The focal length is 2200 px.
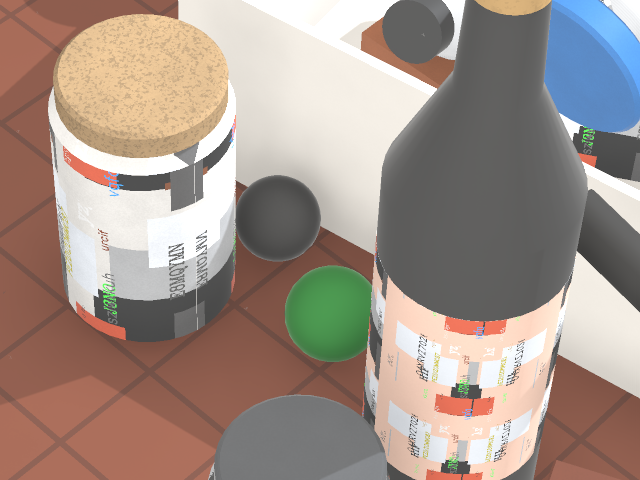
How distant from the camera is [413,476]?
35.29 inches

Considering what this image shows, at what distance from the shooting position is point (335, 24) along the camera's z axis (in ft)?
3.67

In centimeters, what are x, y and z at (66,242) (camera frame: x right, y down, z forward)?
(-11.0, 0.1, 95.9)

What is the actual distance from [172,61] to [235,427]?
16.5 centimetres

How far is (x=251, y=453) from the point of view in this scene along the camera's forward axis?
32.63 inches

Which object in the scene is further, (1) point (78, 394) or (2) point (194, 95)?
(1) point (78, 394)

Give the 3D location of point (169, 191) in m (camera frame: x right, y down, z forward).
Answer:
(-0.062, -0.020, 0.907)

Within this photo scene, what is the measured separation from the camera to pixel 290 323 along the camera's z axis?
0.97 metres

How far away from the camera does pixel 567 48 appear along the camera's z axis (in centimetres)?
92.9

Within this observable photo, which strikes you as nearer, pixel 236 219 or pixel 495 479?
pixel 495 479

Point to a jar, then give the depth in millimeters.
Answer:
(144, 176), 896 millimeters

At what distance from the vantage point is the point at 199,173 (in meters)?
0.91

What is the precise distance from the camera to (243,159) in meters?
1.04

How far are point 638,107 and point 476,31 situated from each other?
0.21 metres

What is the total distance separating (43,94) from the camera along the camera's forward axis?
1085 millimetres

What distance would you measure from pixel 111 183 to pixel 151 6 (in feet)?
0.81

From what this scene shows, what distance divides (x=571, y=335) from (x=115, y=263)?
20.5 centimetres
